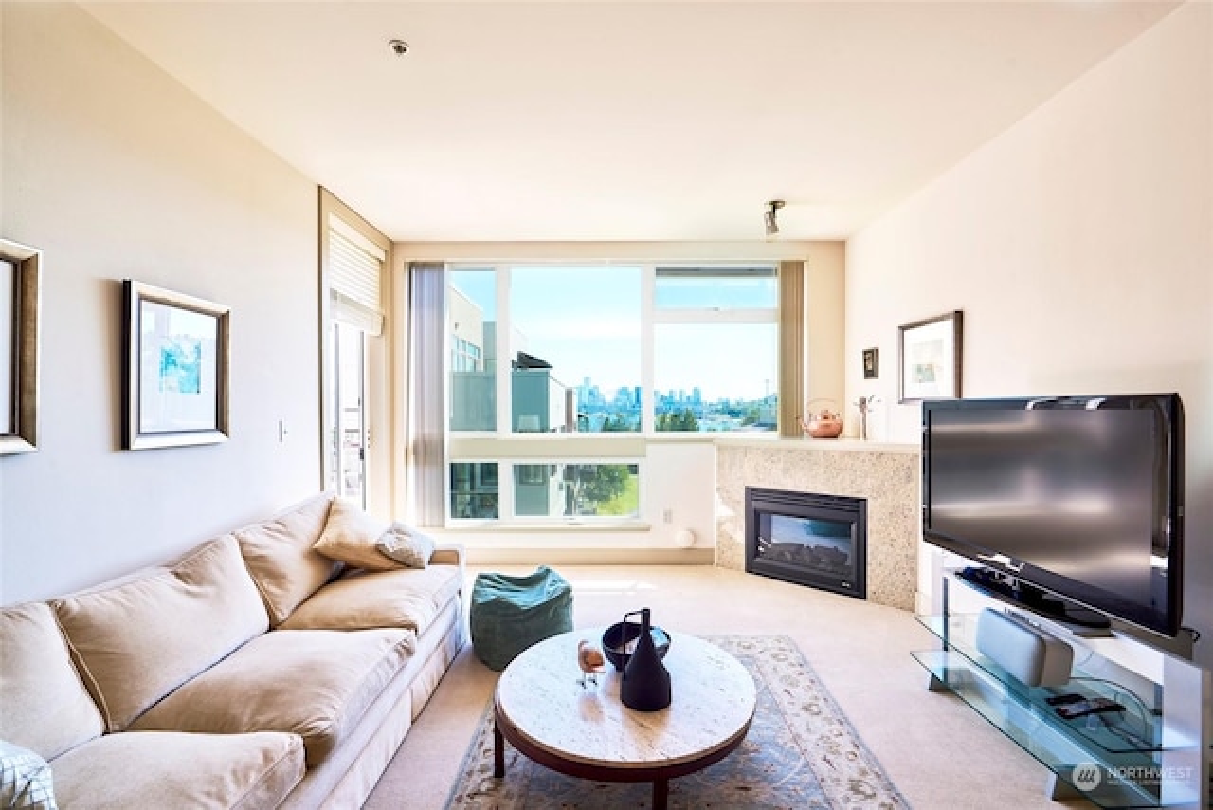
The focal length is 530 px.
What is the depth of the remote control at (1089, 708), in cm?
181.9
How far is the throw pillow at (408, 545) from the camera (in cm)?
272.9
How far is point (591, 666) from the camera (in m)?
1.894
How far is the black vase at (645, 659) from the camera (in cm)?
171.8
